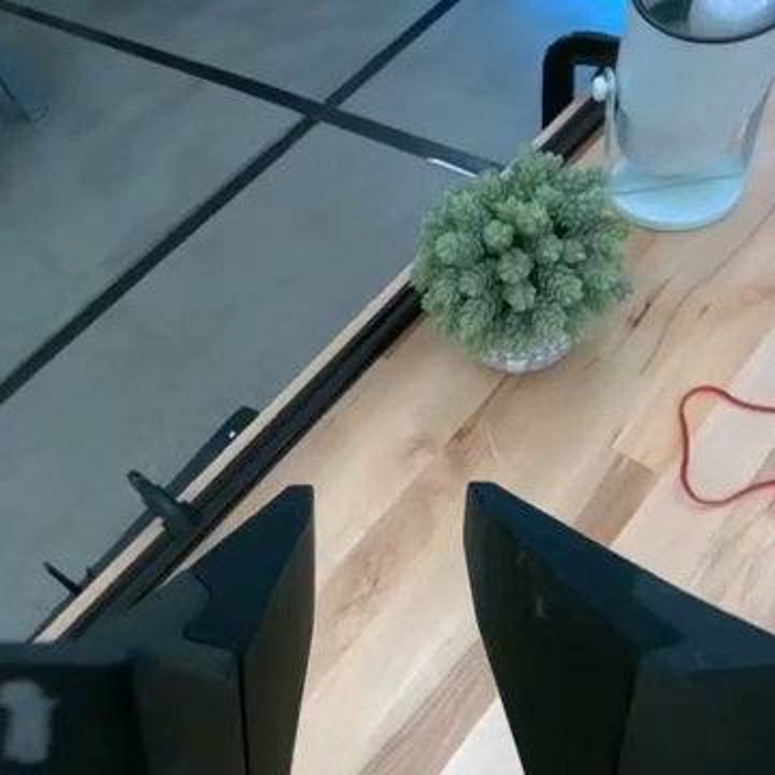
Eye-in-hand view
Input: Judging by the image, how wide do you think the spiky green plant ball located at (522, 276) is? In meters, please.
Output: ~0.13m.
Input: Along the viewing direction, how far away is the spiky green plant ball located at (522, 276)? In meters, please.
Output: ~0.43m.
